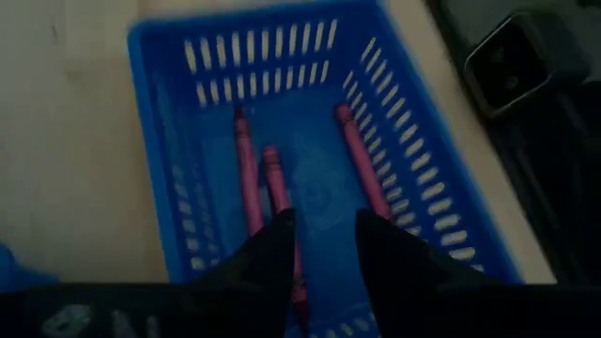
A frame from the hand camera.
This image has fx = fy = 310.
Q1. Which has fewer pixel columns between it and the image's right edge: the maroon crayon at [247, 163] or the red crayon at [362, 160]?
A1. the red crayon

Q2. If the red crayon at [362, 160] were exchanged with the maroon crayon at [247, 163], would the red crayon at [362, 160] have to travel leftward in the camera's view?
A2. yes

